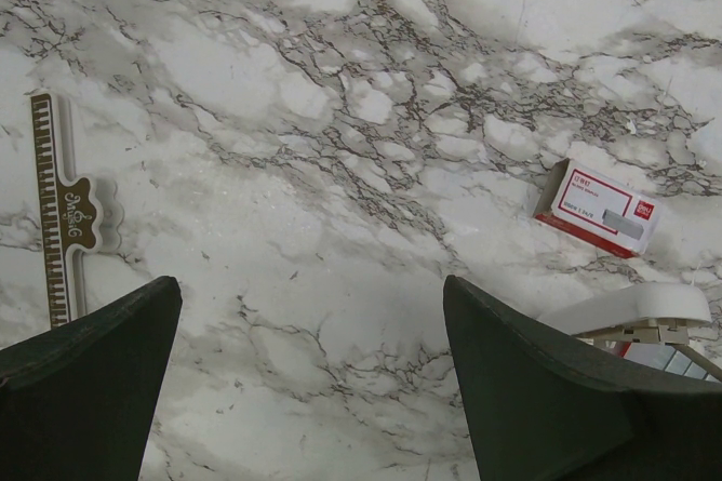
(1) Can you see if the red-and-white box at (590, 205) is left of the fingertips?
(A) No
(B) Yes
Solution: A
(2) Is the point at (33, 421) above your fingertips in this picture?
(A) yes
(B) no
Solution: B
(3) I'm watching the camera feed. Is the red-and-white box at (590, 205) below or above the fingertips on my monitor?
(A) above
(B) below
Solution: A
